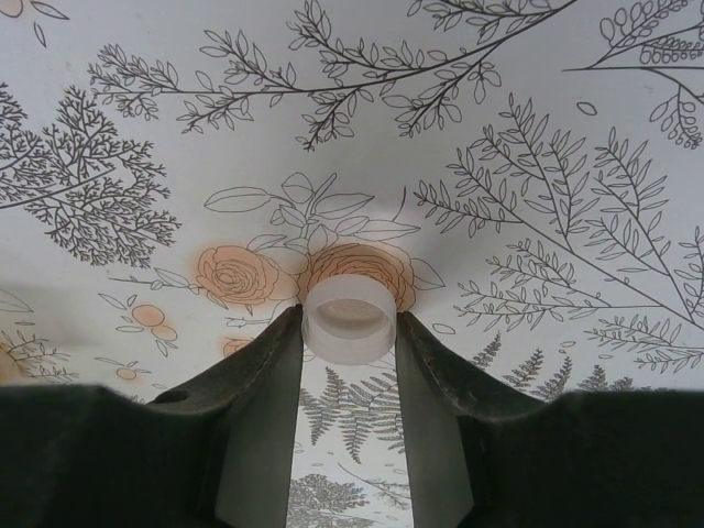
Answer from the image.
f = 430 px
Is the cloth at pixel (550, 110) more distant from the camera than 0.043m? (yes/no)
yes
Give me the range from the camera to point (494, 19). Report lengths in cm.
~9cm
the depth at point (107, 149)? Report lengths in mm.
~119mm
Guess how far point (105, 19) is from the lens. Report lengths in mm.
~99mm
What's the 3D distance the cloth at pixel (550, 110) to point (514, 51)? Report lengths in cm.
~2cm
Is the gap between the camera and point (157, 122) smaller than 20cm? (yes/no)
yes
